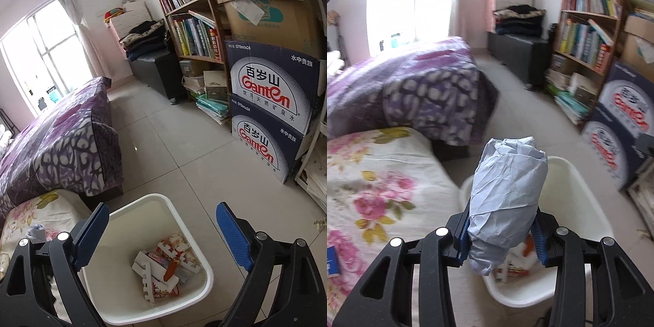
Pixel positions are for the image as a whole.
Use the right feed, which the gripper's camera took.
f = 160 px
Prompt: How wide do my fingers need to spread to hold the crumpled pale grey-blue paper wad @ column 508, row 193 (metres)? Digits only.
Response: 0.039

